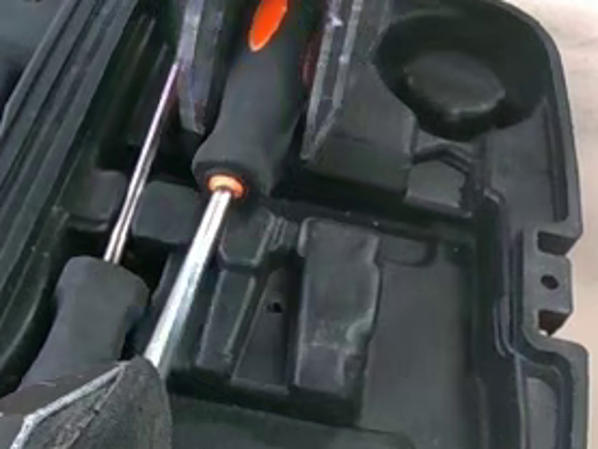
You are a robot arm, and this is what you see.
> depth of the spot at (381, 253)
22.5 centimetres
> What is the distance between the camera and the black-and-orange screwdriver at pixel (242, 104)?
23.7 centimetres
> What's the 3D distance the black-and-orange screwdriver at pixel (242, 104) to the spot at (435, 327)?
7.9 centimetres
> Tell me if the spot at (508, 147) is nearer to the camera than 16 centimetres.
no
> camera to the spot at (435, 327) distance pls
23.2 centimetres
